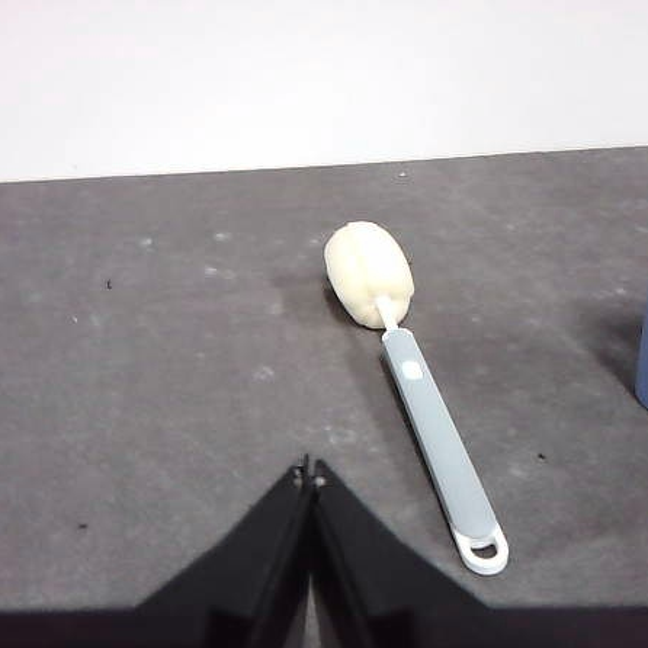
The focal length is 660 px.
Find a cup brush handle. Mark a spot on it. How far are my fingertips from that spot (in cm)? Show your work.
Where the fingertips would meet: at (308, 482), depth ~ 13.3 cm
Cup brush handle: at (470, 516), depth ~ 27.5 cm
Forward = object depth - fingertip depth = 27.5 - 13.3 = 14.2 cm
Right of the fingertips ~ 6.7 cm
Down from the fingertips ~ 4.3 cm
Distance = sqrt(forward**2 + right**2 + down**2) = sqrt(14.2**2 + 6.7**2 + 4.3**2) = 16.3 cm
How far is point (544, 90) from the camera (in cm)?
77.6
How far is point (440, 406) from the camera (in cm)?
33.4
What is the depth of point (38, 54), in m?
0.650
